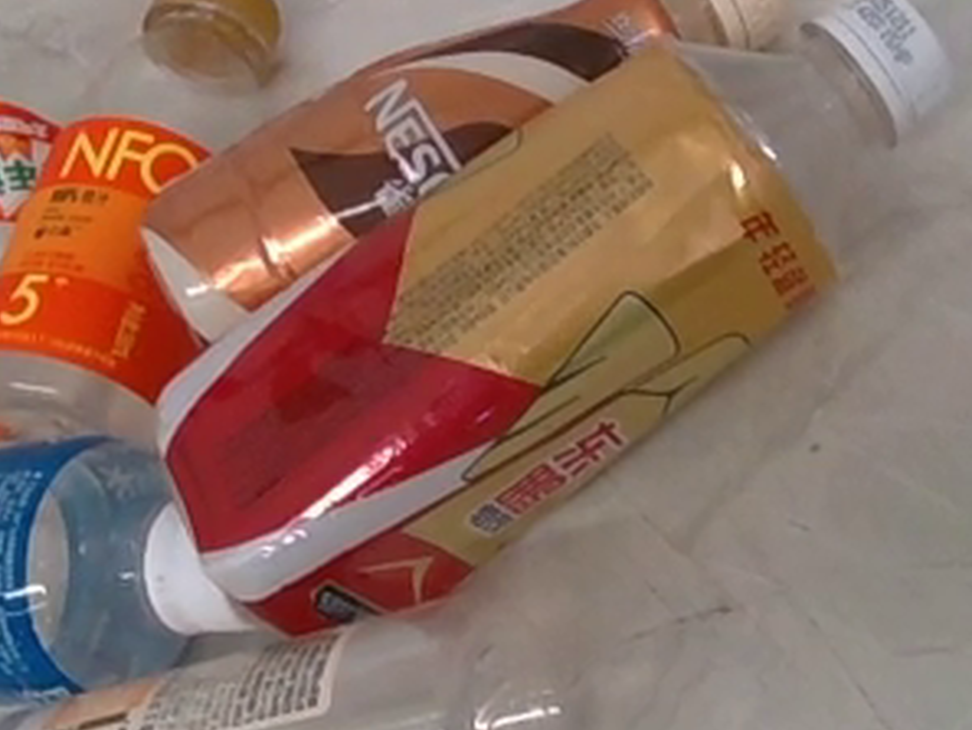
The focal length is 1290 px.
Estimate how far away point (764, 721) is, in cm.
25.4
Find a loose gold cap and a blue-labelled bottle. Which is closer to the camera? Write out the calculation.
Loose gold cap: pixel (207, 21), depth ≈ 39.3 cm
Blue-labelled bottle: pixel (4, 561), depth ≈ 28.4 cm
Comparison: 28.4 < 39.3
Closer to the camera: blue-labelled bottle
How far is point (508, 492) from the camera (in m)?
0.271
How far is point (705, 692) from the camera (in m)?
0.262
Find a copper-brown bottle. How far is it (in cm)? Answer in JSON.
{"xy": [463, 99], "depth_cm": 30.1}
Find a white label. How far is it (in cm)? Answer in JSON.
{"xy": [260, 695], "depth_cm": 24.4}
